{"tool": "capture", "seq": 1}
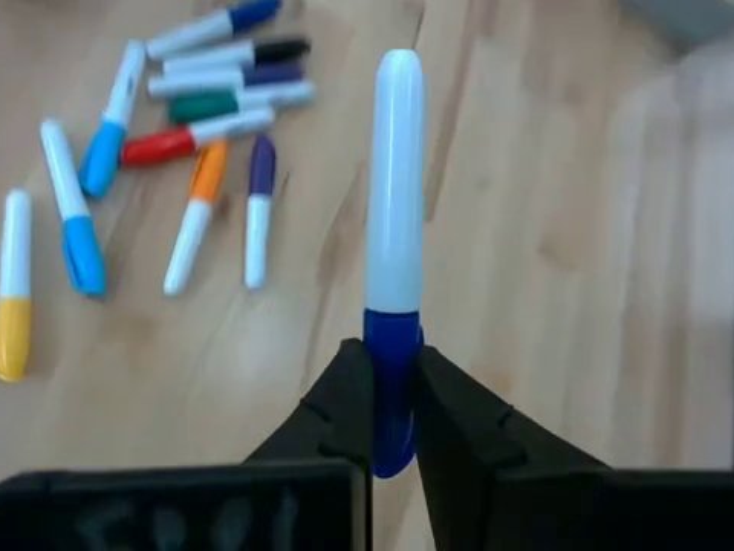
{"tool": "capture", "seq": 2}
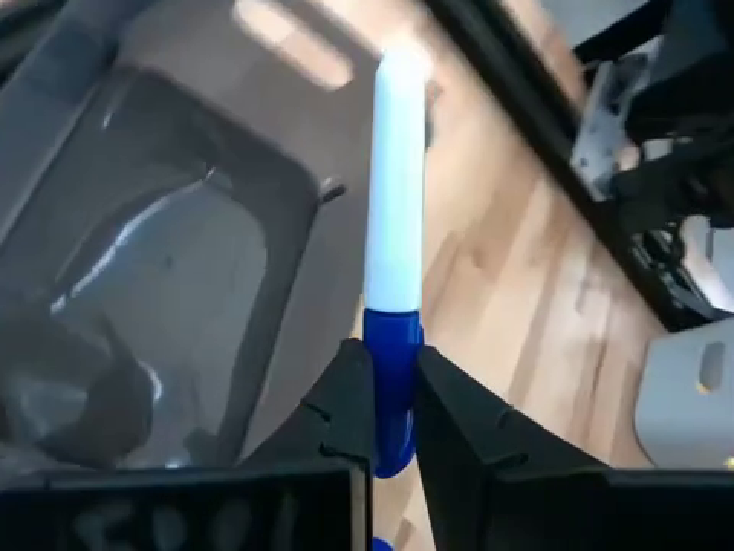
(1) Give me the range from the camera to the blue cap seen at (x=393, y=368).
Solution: 9.4 centimetres
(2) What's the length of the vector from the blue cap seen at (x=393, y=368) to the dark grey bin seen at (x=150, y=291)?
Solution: 15.6 centimetres
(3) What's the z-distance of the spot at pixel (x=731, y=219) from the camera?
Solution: 40.9 centimetres
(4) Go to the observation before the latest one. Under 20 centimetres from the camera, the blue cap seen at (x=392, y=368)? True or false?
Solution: True
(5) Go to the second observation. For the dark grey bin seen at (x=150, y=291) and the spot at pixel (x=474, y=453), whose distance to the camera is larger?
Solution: The dark grey bin seen at (x=150, y=291)
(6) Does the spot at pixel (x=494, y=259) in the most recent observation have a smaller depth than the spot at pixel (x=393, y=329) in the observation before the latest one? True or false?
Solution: False
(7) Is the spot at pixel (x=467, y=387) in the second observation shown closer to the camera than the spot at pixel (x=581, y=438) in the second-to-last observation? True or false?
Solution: True
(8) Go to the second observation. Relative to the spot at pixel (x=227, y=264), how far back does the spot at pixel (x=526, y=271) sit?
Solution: 15.4 centimetres
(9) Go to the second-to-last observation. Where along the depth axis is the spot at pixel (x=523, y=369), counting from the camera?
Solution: 34.0 centimetres
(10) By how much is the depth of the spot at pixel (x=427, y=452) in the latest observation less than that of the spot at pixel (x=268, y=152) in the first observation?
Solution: 19.2 centimetres
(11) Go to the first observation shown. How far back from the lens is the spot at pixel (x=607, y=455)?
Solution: 35.9 centimetres
